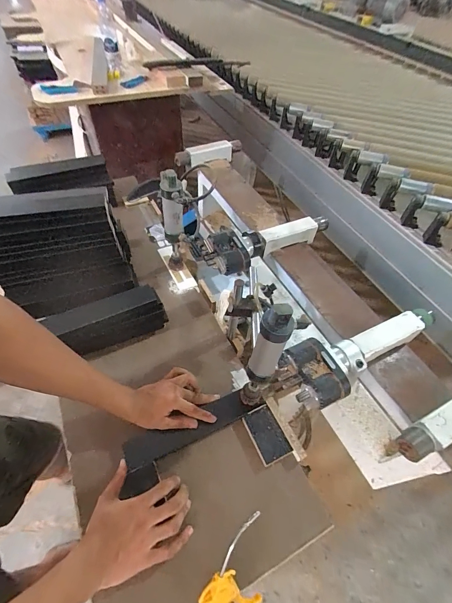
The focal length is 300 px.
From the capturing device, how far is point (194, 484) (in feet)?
1.730

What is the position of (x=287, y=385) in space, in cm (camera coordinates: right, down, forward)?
(13.3, 18.2, 63.8)

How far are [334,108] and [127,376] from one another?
1660 mm

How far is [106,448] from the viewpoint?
0.552 m

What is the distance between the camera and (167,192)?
641 mm

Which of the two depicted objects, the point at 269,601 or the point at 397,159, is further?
the point at 397,159

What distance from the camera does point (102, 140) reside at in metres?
1.607

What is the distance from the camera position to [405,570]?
3.589 ft

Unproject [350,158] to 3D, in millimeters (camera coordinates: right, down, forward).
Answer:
(555, -637, 1317)

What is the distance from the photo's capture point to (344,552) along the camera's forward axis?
113.6cm

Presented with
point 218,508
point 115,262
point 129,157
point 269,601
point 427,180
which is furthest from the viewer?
point 129,157

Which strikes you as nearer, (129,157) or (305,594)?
(305,594)

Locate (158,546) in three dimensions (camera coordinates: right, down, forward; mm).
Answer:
(-100, 366, 441)

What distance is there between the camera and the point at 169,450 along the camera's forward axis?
0.558 meters

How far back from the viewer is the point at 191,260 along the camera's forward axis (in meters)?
0.932

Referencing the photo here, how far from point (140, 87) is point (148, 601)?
148.0 centimetres

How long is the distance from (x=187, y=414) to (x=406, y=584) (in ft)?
3.927

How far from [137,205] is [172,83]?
1.957 ft

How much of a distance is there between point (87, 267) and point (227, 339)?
377mm

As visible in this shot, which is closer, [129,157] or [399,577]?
[399,577]

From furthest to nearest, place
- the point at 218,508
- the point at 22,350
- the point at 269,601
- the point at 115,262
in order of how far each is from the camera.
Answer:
the point at 269,601 → the point at 115,262 → the point at 218,508 → the point at 22,350

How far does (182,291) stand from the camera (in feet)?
2.646

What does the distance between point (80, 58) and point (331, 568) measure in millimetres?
2312
